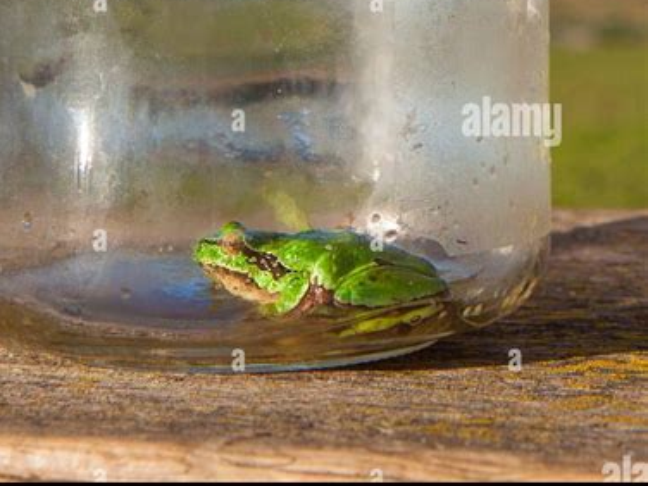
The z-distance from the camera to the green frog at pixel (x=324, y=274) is 15.4 in.
